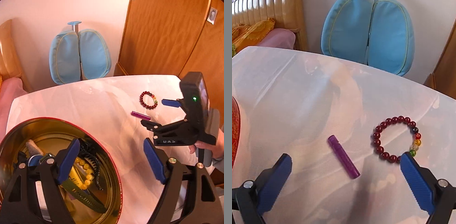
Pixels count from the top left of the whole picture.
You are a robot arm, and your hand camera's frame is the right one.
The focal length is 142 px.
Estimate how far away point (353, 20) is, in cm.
52.1
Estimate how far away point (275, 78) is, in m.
0.244
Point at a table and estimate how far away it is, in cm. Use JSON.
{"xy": [299, 90], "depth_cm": 22.6}
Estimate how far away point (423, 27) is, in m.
0.682
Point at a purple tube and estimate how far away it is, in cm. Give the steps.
Pixel: (344, 157)
Endpoints: (329, 136), (356, 178)
Span in pixels = √((356 − 329)² + (178 − 136)²) = 50 px
True span ≈ 5.9 cm
Depth = focal length × true span ÷ span in pixels = 142 × 5.9 ÷ 50 = 16.8 cm
